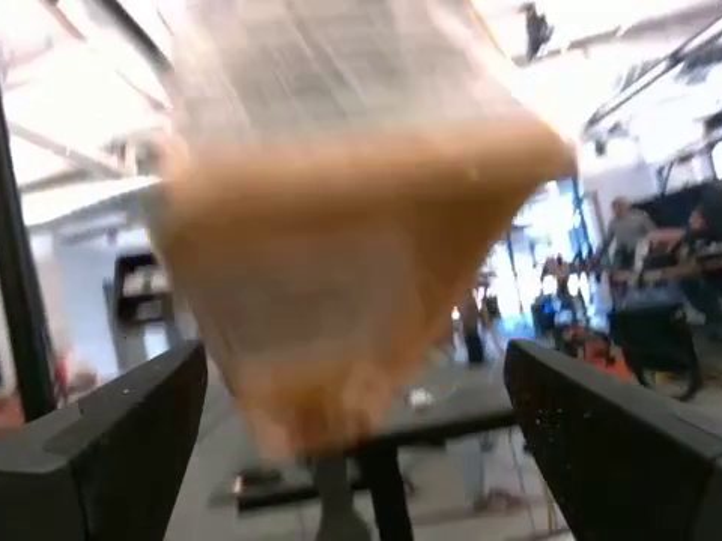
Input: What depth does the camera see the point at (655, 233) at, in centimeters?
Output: Its depth is about 440.6 cm.
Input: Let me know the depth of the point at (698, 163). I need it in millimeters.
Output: Somewhere near 4520 mm.
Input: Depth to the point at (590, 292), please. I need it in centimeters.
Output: I'd say 441.7 cm.
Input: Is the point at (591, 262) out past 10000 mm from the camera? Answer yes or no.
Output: no
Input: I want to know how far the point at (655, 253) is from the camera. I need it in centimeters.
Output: I'd estimate 437.0 cm.
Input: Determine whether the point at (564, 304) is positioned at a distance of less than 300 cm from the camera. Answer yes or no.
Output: no
